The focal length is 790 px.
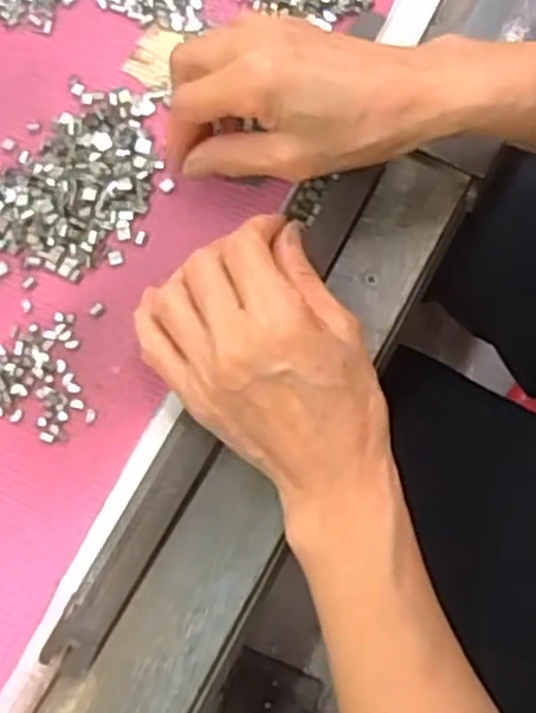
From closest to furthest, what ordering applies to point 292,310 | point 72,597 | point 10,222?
1. point 292,310
2. point 72,597
3. point 10,222

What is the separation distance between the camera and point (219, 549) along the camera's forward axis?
380mm

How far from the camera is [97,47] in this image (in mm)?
427

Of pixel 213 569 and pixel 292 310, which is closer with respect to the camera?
pixel 292 310

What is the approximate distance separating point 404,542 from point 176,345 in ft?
0.41

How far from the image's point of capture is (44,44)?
0.43 metres

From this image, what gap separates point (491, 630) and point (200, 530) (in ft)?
0.80

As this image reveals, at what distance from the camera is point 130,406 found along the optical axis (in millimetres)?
385

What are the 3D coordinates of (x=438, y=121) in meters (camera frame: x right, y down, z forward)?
(0.074, -0.102, 0.329)

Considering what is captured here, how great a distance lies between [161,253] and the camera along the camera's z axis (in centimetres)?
40.0

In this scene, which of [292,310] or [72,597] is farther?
[72,597]

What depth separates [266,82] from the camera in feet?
1.04

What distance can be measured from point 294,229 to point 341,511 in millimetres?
129

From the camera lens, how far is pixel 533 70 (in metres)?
0.33

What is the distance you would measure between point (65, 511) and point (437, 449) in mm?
263

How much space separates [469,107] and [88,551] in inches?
10.17

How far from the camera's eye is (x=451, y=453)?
0.54 metres

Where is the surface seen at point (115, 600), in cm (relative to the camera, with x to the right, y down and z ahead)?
(-6.7, 10.6, 36.8)

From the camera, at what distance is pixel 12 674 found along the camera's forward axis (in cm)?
36.9

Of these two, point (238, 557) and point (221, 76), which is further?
point (238, 557)

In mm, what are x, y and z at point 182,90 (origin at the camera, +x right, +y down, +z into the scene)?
(-38, -120, 346)

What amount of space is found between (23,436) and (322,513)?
150 millimetres

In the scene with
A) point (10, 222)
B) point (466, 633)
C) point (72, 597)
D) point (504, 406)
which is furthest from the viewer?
point (504, 406)
